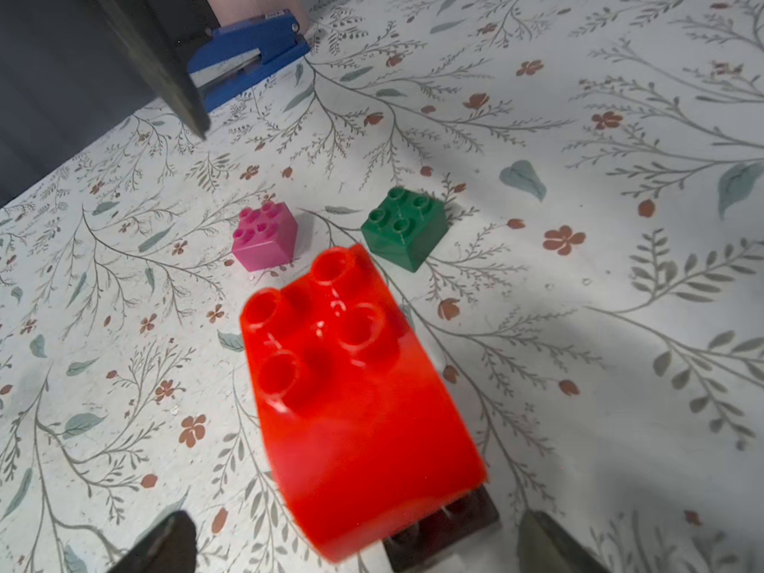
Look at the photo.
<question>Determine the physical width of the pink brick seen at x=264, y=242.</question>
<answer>About 4.1 cm.</answer>
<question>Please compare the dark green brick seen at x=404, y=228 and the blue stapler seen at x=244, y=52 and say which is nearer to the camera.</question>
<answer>The dark green brick.</answer>
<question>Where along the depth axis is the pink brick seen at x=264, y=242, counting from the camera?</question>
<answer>About 22.5 cm.</answer>
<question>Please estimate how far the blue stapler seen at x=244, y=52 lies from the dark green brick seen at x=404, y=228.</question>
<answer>About 33.0 cm.</answer>
